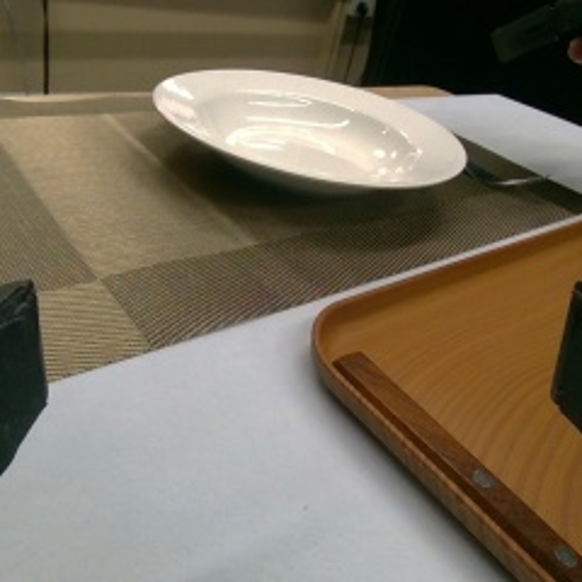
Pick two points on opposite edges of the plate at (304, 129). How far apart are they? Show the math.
Physical span: about 20.0 cm
Opposite edges: (154, 99), (462, 167)
Span in pixels = sqrt((462 - 154)^2 + (167 - 99)^2) = 315 px
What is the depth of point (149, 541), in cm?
14.3
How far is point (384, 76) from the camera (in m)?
1.64
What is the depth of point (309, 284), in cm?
25.8
